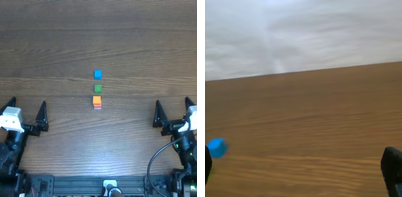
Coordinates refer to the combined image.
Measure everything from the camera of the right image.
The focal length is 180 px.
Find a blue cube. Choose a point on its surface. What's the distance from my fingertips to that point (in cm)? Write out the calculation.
Where the fingertips would meet: pixel (295, 155), depth ≈ 9.9 cm
Blue cube: pixel (217, 148), depth ≈ 35.1 cm
Forward = object depth - fingertip depth = 35.1 - 9.9 = 25.2 cm
Right of the fingertips ≈ -15.2 cm
Down from the fingertips ≈ 6.3 cm
Distance = sqrt(forward^2 + right^2 + down^2) = sqrt(25.2^2 + (-15.2)^2 + 6.3^2) = 30.1 cm
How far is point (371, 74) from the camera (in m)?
0.53
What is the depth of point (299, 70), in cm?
65.2
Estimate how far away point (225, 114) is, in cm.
50.1
